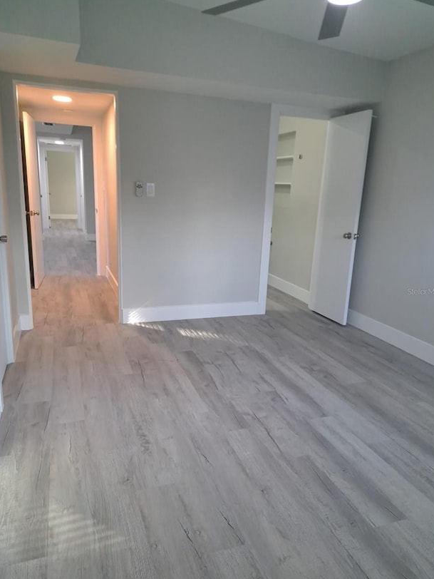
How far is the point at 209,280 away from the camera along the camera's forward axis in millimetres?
4133

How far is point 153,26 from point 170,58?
0.23 meters

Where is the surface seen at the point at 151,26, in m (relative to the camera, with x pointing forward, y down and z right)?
(2.83, -1.90, -0.47)

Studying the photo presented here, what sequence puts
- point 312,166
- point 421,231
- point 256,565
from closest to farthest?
point 256,565 → point 421,231 → point 312,166

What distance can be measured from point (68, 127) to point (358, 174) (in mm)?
6444

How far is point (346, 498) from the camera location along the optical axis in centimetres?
179

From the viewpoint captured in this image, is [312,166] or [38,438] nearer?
[38,438]

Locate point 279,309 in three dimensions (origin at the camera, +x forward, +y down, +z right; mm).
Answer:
(4639, 242, 744)

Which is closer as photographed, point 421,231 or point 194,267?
point 421,231

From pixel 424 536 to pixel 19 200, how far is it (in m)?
3.64

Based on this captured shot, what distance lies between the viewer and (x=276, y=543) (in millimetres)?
1541

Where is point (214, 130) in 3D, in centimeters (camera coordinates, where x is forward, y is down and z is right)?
(377, -153, -2)

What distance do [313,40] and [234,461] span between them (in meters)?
3.28

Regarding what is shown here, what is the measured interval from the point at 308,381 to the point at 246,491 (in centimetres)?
124

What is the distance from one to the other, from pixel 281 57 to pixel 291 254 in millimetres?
2566

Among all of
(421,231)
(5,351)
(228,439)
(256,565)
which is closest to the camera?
(256,565)

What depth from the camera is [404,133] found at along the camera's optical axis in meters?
3.51

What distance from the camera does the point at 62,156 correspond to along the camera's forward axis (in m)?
13.6

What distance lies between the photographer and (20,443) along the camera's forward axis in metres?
2.04

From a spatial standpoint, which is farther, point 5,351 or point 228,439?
point 5,351

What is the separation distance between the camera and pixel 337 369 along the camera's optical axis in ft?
10.2

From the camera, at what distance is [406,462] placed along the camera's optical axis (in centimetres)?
207

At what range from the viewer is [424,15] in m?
2.76
